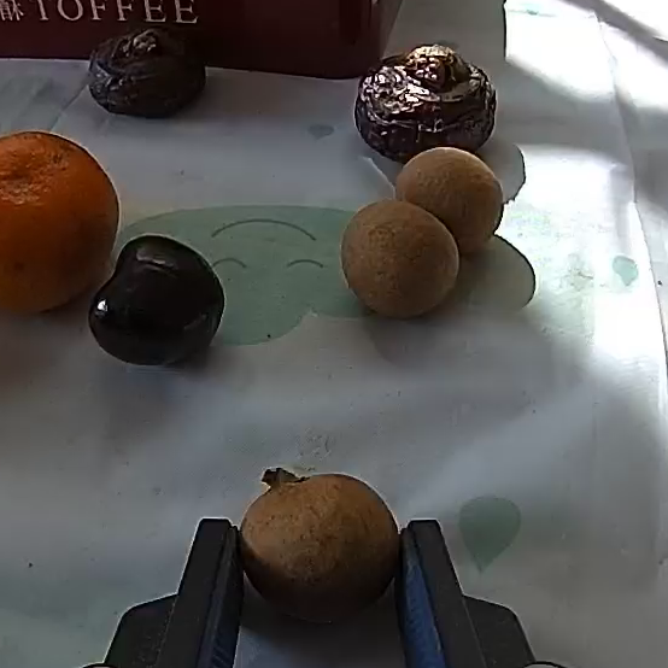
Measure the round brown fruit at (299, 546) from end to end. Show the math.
Physical size ≈ 2.5 cm
Endpoints: (240, 542), (399, 554)
Size in pixels = √((399 - 240)² + (554 - 542)²) = 159 px
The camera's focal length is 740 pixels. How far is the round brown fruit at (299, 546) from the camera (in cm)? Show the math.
Depth = focal length · physical size / size in pixels = 740 · 2.5 / 159 = 11.6 cm
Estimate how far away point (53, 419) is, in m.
0.146
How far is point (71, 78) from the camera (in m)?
0.222
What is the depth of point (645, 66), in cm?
23.1
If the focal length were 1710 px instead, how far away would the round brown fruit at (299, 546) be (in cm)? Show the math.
Depth = focal length · physical size / size in pixels = 1710 · 2.5 / 159 = 26.9 cm
